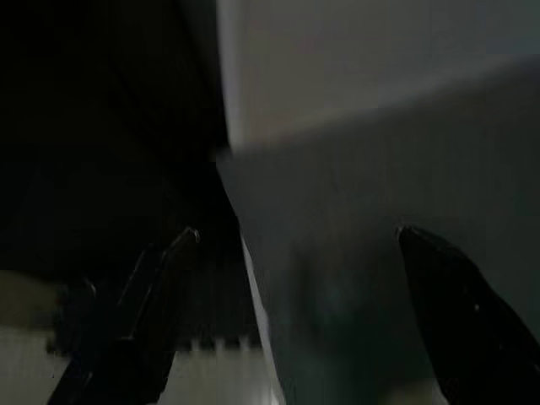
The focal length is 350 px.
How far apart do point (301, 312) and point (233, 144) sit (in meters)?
0.214

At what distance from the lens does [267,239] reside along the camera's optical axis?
0.331 m

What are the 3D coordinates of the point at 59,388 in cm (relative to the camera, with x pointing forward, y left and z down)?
(6.1, 3.8, 3.3)

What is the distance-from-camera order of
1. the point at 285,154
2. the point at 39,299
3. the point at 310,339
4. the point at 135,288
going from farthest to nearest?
the point at 39,299 > the point at 285,154 > the point at 310,339 > the point at 135,288

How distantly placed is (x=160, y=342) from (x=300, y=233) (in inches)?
9.78

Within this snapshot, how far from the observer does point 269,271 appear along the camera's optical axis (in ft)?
1.040

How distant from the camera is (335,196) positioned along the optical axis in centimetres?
32.9

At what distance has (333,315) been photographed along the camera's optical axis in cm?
27.0

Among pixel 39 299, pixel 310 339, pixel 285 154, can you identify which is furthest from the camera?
pixel 39 299

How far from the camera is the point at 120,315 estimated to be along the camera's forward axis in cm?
6.9

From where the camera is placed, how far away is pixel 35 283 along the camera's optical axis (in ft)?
2.638

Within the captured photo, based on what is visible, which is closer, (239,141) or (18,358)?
(239,141)

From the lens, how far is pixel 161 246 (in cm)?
8.9

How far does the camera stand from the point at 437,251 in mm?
89

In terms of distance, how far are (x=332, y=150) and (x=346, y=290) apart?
5.70 inches

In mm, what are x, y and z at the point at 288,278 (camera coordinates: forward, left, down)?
(306, -14, 68)

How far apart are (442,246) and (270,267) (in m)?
0.238

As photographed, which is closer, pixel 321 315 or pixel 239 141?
pixel 321 315

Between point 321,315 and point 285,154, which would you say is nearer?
point 321,315

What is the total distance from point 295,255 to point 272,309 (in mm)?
52

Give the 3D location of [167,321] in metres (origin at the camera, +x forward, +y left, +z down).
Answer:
(0.084, 0.026, 0.030)

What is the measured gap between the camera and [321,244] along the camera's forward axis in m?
0.310

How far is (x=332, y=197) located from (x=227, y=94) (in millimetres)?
172
